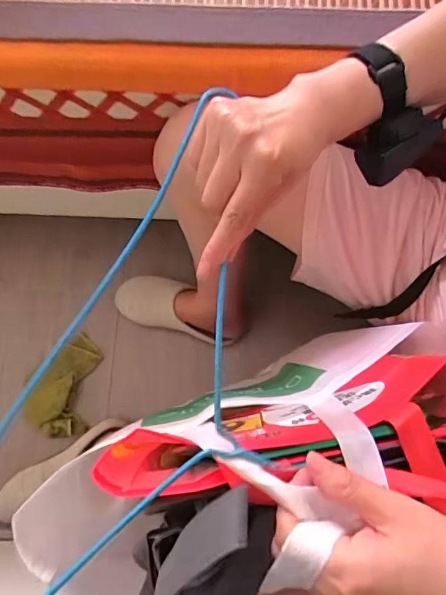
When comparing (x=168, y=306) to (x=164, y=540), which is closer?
(x=164, y=540)

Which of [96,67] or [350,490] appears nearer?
[350,490]

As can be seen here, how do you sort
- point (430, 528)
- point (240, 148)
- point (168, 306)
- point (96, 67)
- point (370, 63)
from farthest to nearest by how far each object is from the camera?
point (168, 306)
point (96, 67)
point (370, 63)
point (240, 148)
point (430, 528)

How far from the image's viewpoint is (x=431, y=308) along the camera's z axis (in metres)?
0.468

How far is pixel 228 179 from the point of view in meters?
0.299

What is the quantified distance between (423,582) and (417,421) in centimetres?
11.7

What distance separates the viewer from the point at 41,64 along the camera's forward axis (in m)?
0.453

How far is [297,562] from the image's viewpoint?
0.244 meters

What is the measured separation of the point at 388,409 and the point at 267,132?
0.217 metres

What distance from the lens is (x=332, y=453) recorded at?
31.6cm

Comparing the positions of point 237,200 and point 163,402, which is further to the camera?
point 163,402

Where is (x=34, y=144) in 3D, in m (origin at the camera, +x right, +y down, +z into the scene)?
(-0.223, -0.185, 0.589)

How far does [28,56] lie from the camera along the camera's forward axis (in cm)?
45.2

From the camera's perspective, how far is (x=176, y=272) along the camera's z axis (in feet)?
2.880

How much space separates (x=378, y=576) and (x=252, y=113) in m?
0.272

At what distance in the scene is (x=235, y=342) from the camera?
85.0 centimetres

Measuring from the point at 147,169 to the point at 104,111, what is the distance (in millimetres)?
113

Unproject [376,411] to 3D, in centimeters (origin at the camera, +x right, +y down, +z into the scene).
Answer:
(11.9, 8.7, 34.9)

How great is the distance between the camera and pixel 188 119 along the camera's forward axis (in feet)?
1.682

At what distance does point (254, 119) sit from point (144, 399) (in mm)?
705

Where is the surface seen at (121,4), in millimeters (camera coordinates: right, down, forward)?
(-93, -278, 452)

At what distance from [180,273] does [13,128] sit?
1.284 ft

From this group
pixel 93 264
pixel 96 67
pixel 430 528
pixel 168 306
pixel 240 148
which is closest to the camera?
pixel 430 528
